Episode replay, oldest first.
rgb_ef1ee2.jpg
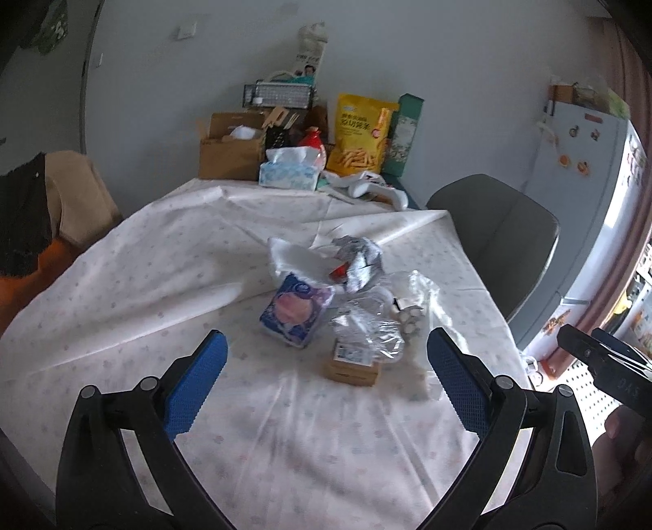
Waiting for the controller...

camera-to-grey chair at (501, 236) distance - 62.1 centimetres
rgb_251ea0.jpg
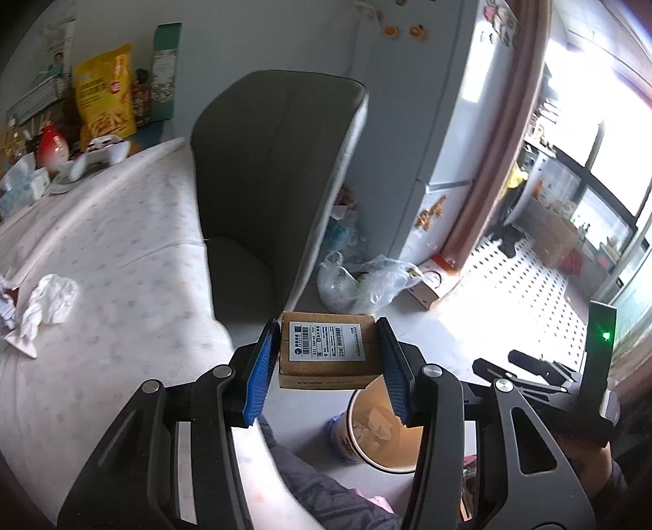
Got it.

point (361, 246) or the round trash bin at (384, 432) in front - The round trash bin at (384, 432)
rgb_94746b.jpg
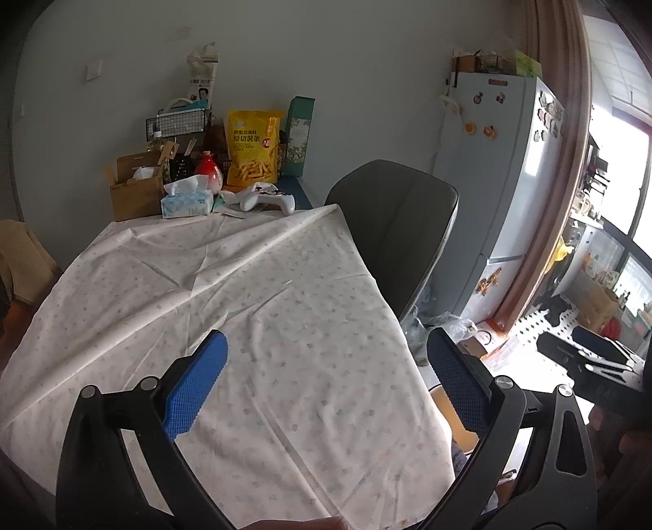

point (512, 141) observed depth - 73.0 centimetres
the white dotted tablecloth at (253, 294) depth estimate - 39.6 centimetres
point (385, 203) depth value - 79.9 centimetres
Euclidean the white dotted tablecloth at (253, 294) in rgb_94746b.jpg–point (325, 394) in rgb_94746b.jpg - 20.4 centimetres
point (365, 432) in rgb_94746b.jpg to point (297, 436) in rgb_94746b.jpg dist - 7.4 centimetres
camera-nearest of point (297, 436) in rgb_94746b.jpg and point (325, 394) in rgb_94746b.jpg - Point (297, 436) in rgb_94746b.jpg
